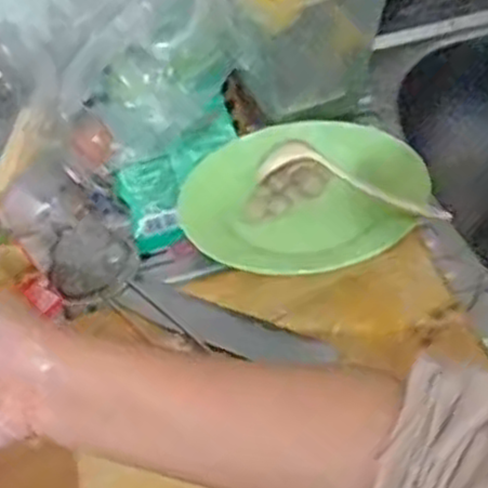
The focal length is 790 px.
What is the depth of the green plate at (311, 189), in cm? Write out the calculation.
Endpoints: (186, 237), (421, 159)
Actual size: about 19.8 cm
Apparent size = sqrt((421 - 186)^2 + (237 - 159)^2) = 248 px
Depth = focal length * actual size / apparent size = 790 * 19.8 / 248 = 63.1 cm
